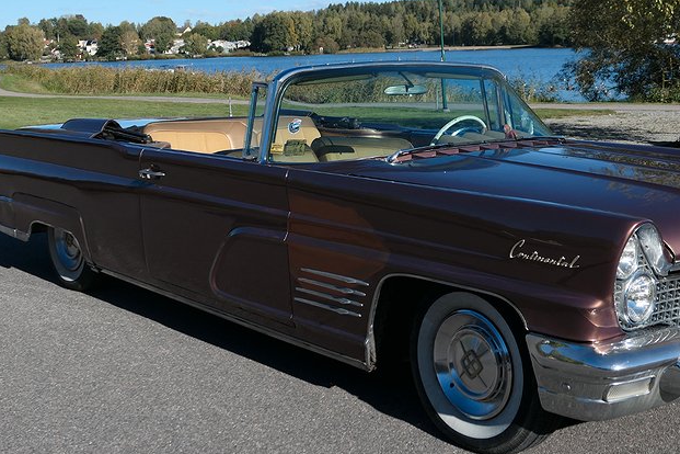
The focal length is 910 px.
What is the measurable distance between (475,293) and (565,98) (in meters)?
29.1

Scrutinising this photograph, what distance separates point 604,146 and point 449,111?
2.73ft

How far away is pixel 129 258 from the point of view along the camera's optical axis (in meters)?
5.05

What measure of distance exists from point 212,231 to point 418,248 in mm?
1315

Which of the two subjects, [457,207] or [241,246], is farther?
[241,246]

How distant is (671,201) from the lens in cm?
323

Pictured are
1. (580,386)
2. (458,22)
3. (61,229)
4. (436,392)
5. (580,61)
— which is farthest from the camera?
(458,22)

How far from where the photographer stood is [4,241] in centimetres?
782

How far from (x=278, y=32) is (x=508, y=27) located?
3115 cm

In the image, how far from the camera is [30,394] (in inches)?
170

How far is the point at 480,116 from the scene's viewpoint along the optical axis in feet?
15.0

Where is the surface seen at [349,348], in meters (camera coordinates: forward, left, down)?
(3.73, -0.04, 0.49)

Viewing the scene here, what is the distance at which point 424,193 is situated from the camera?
3416 millimetres

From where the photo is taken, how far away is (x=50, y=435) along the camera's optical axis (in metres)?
3.84

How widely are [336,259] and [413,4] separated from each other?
52.5 m

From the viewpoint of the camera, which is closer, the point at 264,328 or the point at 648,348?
the point at 648,348

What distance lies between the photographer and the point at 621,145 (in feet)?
15.3

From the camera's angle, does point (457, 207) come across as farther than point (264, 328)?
No

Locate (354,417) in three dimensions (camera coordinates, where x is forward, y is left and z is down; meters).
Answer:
(3.86, -0.06, 0.79)

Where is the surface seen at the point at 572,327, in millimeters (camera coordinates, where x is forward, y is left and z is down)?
(2917, -748, 323)

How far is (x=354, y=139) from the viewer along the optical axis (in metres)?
4.24

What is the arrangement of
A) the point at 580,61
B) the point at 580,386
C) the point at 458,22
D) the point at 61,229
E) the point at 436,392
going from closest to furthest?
the point at 580,386 → the point at 436,392 → the point at 61,229 → the point at 580,61 → the point at 458,22

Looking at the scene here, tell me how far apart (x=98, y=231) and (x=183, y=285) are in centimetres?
91
